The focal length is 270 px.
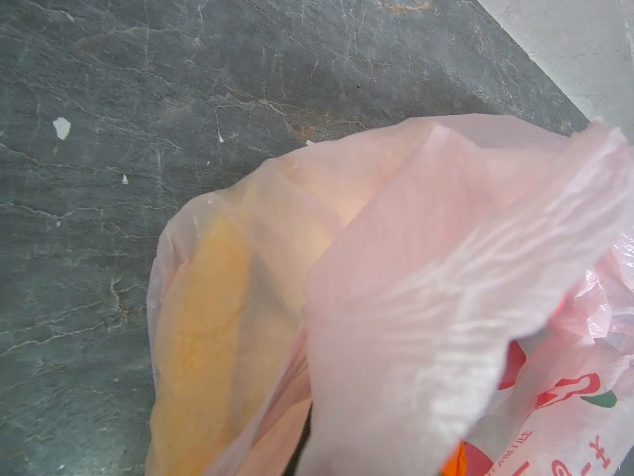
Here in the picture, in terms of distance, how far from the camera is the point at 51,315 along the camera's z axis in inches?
5.22

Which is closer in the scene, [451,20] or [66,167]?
[66,167]

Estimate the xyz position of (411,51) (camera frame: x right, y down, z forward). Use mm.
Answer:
(90, -165, 239)

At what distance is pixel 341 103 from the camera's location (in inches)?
7.99

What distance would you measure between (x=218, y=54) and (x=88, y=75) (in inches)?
2.70

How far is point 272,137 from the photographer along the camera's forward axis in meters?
0.18

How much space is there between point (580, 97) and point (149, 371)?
2.001ft

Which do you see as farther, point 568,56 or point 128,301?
point 568,56

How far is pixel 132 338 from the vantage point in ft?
0.47

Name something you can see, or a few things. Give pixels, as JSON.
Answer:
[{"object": "yellow banana", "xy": [208, 308]}]

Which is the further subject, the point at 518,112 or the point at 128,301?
the point at 518,112

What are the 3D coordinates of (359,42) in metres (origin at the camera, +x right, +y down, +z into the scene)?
(0.036, -0.155, 0.217)

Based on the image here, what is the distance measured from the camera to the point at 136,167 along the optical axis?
0.15 meters

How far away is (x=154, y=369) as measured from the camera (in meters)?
0.14

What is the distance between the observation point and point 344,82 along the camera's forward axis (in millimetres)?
207

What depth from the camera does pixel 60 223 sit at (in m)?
0.14

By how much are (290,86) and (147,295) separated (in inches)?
5.94

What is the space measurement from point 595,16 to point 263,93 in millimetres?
431
